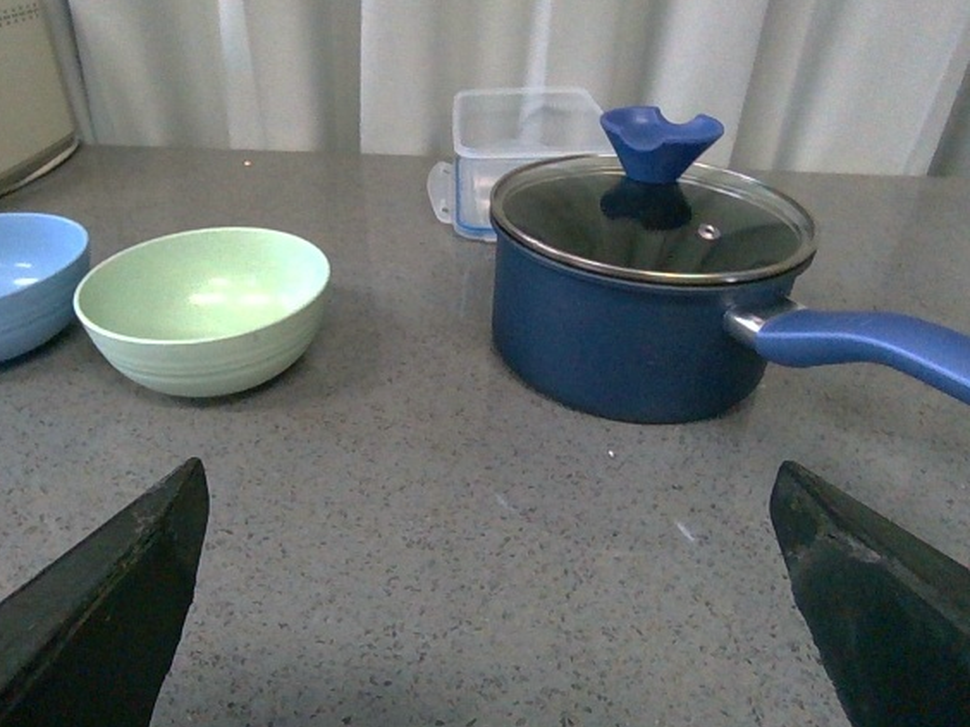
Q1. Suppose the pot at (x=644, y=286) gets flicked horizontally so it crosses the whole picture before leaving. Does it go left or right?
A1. Left.

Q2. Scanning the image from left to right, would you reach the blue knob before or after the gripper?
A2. After.

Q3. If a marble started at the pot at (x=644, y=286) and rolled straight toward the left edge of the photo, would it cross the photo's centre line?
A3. Yes.

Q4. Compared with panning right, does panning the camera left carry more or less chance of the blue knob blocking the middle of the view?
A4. Less.

